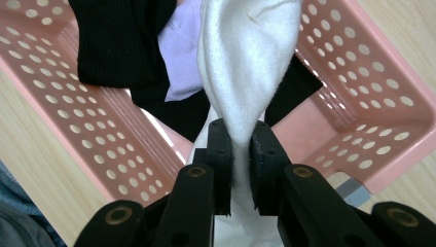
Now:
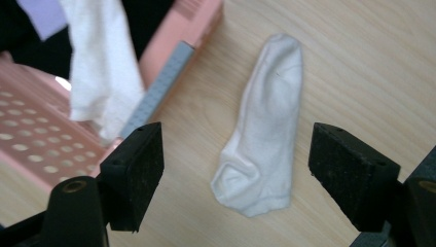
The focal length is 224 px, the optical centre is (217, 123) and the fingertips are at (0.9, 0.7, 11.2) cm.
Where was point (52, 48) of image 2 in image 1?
[186, 110]
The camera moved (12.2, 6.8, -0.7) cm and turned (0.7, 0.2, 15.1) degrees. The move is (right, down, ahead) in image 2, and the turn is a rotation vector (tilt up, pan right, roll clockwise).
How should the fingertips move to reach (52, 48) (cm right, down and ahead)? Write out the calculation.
Same point in image 1: (186, 110)
Lens distortion: small
Corrected for the turn = (186, 110) rotated by (-0.7, -0.2, -15.1) degrees = (183, 121)
Parallax in x = 183 − 52 = 131 px
Pixels from centre = 183 − 217 = -34 px
Depth = (focal length × move right − pixels from centre × move ahead) ÷ parallax = (224 × 12.2 − (-34) × (-0.7)) ÷ 131 = (2732.8 − 23.8) ÷ 131 = 2709 ÷ 131 = 20.7 cm
Right of the camera ≈ -15.4 cm
Down from the camera ≈ -6.9 cm
Offset = (right, down, depth) − fingertips = (-15.4, -6.9, 20.7) − (0.9, 0.7, 11.2) = (-16.3, -7.6, 9.5) cm
Would closing now pinch that exact spot? no
